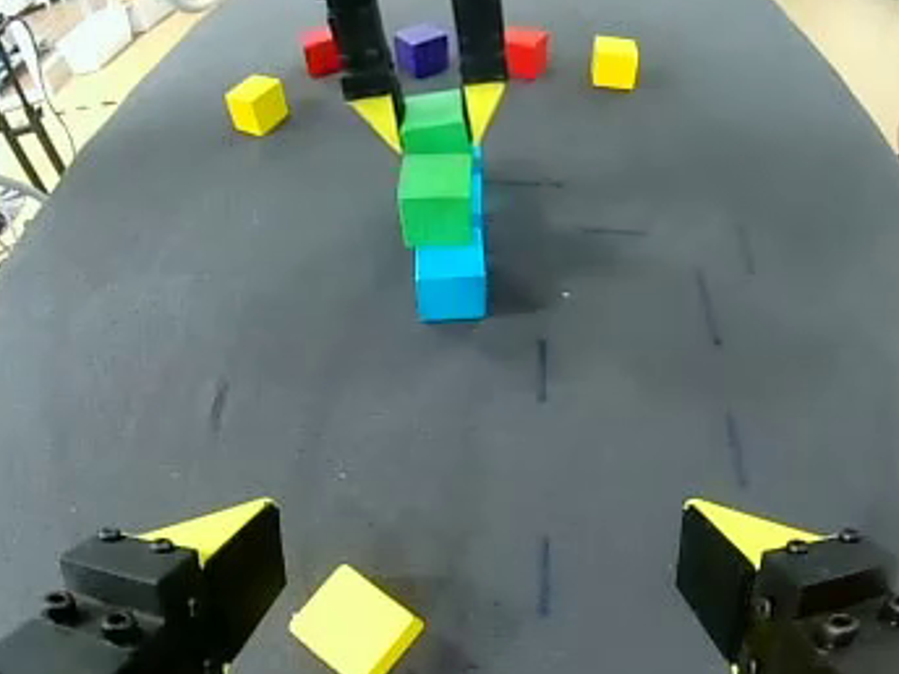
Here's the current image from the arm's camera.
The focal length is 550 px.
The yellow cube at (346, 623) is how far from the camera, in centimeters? 14.7cm
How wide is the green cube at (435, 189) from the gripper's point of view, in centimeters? 3.0cm
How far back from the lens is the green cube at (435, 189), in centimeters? 21.9cm
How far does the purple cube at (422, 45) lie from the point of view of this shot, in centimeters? 36.7cm
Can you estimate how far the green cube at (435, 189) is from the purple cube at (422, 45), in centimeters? 21.0cm
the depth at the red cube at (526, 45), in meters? 0.365m
